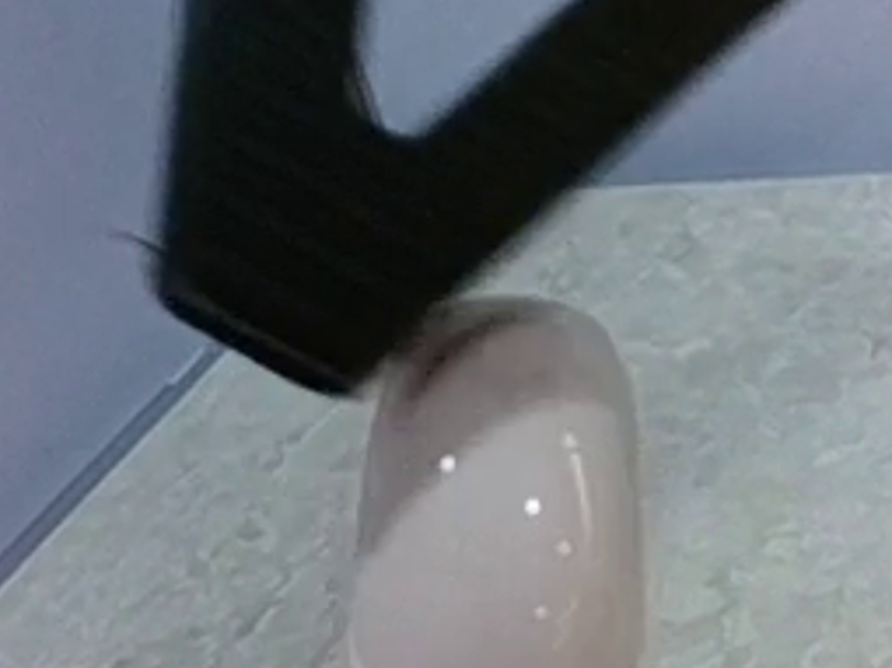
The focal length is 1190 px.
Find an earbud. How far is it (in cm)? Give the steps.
Location: (501, 547)
Opposite edges: (355, 601), (641, 601)
Span in pixels = 641 - 355 = 286 px
Physical span ≈ 2.0 cm
Depth = focal length * physical span / span in pixels = 1190 * 2.0 / 286 = 8.3 cm
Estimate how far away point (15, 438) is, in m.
0.71
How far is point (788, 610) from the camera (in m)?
0.47
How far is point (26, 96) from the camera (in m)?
0.74
